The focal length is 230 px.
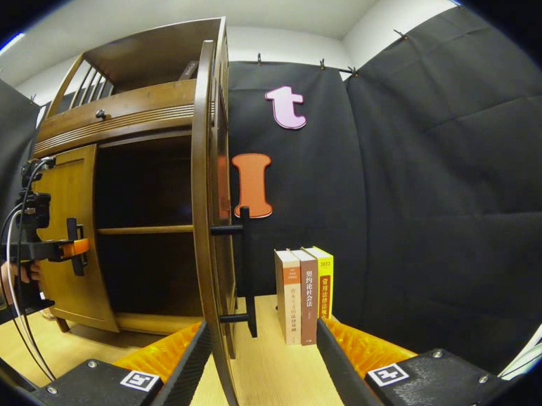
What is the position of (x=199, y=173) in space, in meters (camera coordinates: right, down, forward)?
(-0.051, -0.024, 0.154)

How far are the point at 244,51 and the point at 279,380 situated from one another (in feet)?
5.796

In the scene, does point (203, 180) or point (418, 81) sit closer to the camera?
point (203, 180)

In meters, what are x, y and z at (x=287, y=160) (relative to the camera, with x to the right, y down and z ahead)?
(0.080, -0.226, 1.036)

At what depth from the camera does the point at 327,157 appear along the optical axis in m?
1.059

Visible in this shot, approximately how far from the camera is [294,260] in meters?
0.492

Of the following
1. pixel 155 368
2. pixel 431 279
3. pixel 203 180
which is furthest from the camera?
pixel 431 279

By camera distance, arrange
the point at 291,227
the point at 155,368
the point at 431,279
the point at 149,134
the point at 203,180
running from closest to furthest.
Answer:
the point at 155,368 < the point at 203,180 < the point at 149,134 < the point at 431,279 < the point at 291,227

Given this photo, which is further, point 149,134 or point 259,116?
point 259,116

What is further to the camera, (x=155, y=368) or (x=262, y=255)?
(x=262, y=255)

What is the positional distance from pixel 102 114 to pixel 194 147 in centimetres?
47.0

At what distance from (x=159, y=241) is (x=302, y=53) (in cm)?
156.1

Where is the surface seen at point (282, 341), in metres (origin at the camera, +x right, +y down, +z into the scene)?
(0.037, 0.431, 0.511)

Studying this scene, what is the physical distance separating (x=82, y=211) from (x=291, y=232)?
820 millimetres

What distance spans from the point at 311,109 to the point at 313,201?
561 mm

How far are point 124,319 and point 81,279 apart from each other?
0.159 m

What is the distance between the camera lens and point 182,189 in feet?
2.512

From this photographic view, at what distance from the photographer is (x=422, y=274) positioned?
74.1cm

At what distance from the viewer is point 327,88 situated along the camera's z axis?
3.687ft

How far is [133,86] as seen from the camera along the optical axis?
2.760 ft

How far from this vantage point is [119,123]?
415 mm

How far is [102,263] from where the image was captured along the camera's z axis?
403mm

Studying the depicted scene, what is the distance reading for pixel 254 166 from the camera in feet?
3.274
